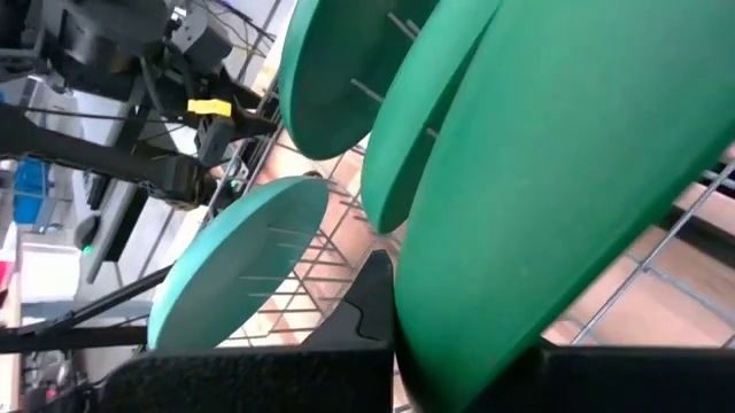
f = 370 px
### Quick one: point [358, 321] or point [668, 334], which is farther out from the camera?
Point [668, 334]

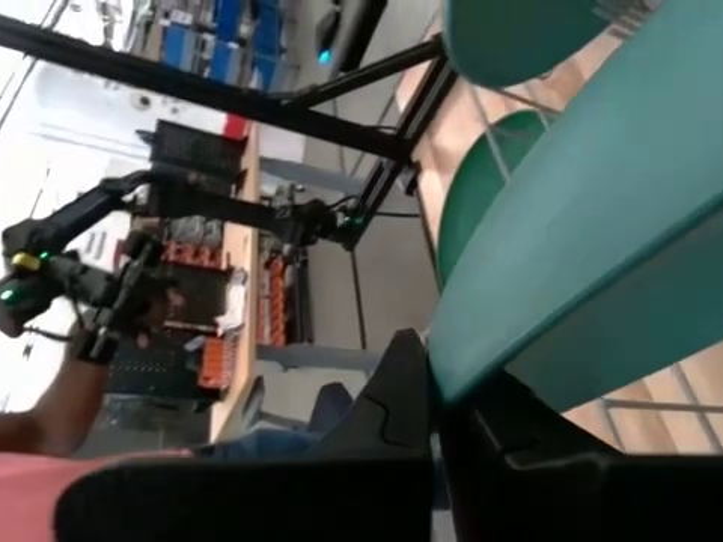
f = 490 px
### Quick one: point [600, 467] or point [48, 243], which is farther out from the camera?
Point [48, 243]

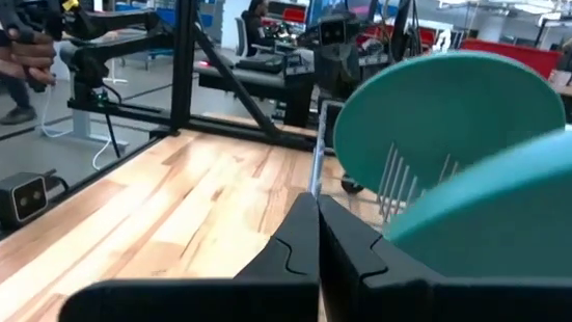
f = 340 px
### Quick one: point [564, 199] or point [101, 193], which is farther out from the camera?
Point [101, 193]

